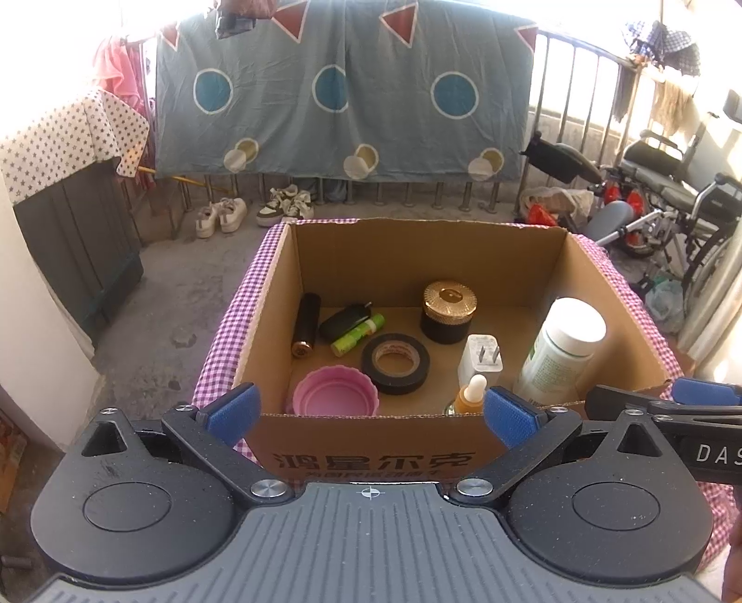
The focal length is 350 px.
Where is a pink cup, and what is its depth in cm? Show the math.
Position in the image: (338, 390)
Edge pixels: (294, 391), (376, 390)
Size in pixels = √((376 − 294)² + (391 − 390)²) = 82 px
Real size ≈ 6.9 cm
Depth = focal length × real size ÷ size in pixels = 350 × 6.9 ÷ 82 = 29.5 cm
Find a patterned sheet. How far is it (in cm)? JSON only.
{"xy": [380, 91], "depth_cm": 124.5}
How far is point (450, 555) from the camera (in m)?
0.04
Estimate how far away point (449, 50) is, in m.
1.12
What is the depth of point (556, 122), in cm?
132.5
